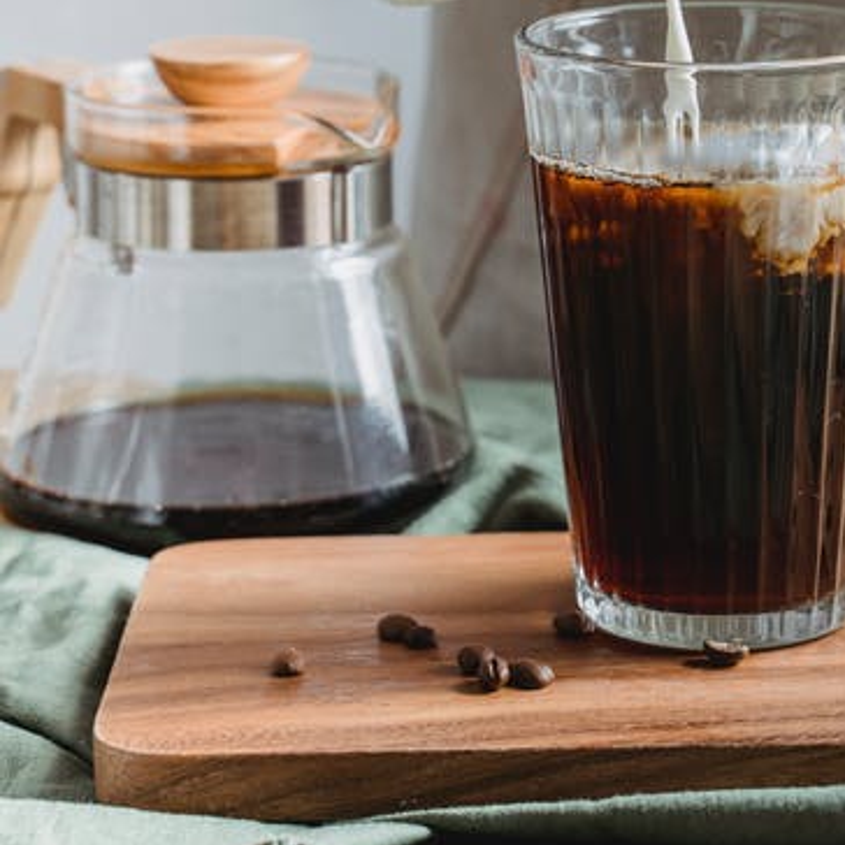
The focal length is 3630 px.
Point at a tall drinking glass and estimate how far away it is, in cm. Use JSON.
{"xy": [716, 305], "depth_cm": 80.1}
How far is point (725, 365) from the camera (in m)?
0.807
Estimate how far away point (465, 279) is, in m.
1.105
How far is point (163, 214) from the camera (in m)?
0.912
